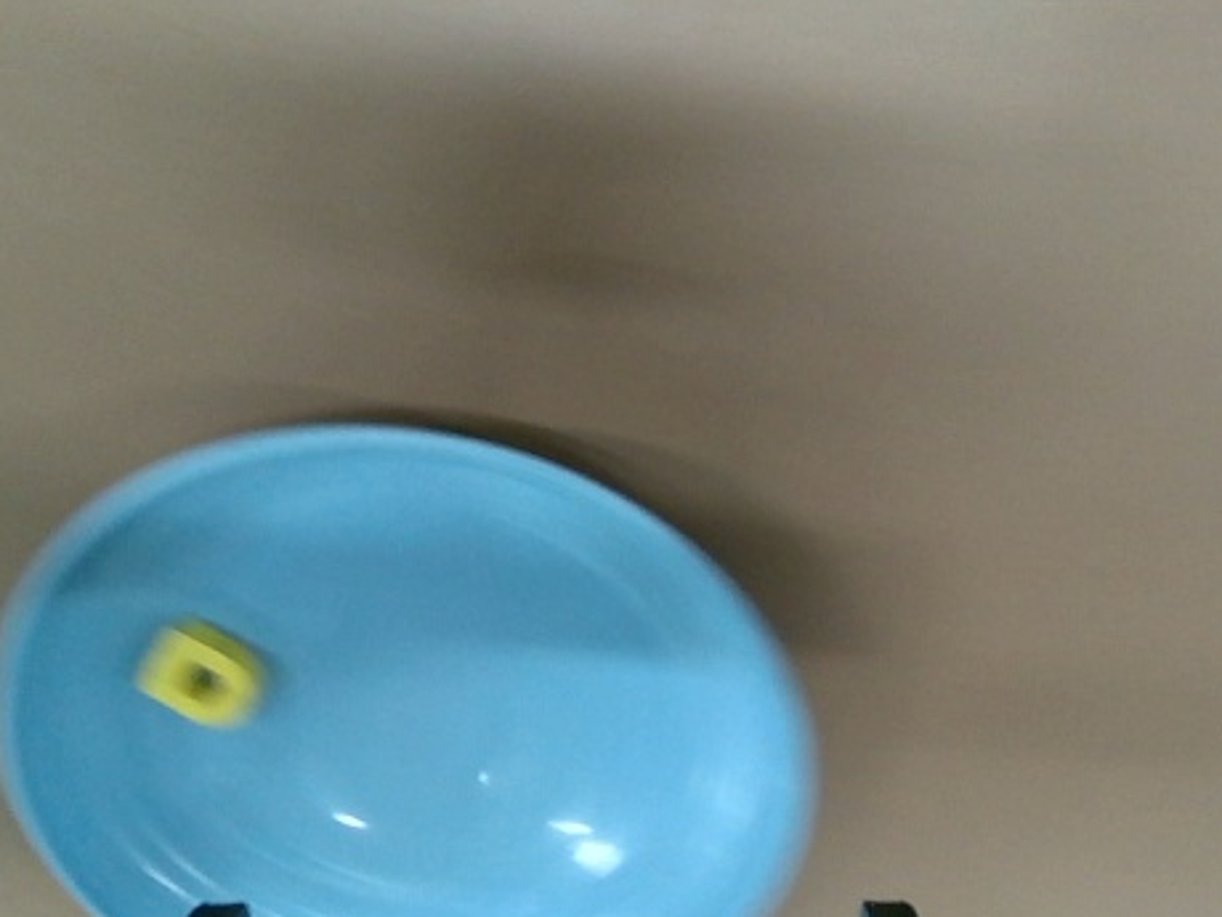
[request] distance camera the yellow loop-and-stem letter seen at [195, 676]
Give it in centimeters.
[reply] Its depth is about 26.1 centimeters.
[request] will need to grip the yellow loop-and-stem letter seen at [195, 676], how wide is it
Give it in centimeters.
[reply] Around 2.9 centimeters, I'd say.
